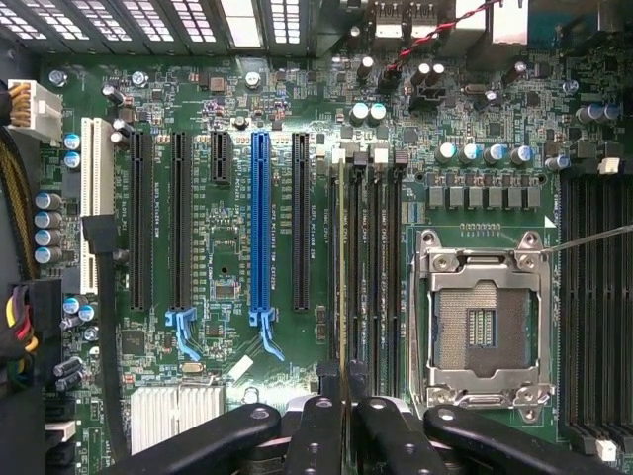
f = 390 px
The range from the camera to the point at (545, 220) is 0.210 m.
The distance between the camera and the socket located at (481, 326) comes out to 0.206 m.
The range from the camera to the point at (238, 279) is 0.205 m.
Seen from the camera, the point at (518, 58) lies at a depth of 0.210 m.
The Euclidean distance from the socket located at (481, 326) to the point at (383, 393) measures 0.063 m.
